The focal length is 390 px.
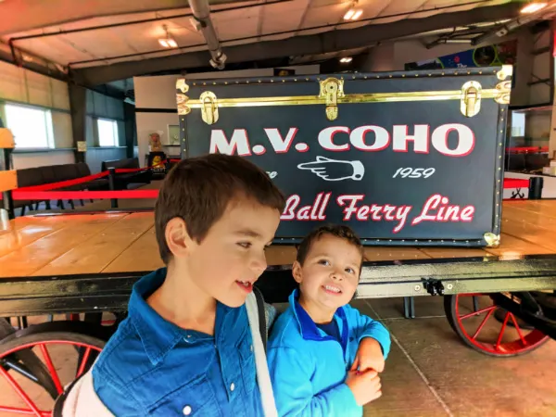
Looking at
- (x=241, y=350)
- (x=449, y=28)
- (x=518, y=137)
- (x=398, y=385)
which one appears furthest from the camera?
(x=518, y=137)

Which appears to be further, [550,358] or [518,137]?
[518,137]

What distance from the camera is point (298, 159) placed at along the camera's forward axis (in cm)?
162

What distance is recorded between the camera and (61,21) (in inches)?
272

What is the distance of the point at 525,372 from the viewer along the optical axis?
257 centimetres

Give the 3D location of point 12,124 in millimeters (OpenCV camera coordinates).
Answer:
(-6525, -2061, 9578)

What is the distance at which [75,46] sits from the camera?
9.34 meters

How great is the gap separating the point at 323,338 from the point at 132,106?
2088 cm

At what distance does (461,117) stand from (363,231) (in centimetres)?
59

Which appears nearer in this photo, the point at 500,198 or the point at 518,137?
the point at 500,198

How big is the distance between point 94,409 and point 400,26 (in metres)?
11.7

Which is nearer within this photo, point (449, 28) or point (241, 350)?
point (241, 350)

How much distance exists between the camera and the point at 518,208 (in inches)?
97.0

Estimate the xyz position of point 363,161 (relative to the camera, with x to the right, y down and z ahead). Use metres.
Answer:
(0.35, -0.19, 1.61)

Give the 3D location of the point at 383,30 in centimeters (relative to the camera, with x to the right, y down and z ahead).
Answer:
(288, -489, 1067)

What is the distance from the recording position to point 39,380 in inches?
66.5

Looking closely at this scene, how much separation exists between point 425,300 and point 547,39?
15.6m

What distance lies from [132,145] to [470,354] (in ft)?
65.3

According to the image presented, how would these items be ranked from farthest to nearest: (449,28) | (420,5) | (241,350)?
(449,28)
(420,5)
(241,350)

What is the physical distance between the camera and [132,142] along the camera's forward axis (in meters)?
19.9

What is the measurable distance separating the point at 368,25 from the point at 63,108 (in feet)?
30.3

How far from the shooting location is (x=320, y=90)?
61.6 inches

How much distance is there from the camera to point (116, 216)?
7.97ft
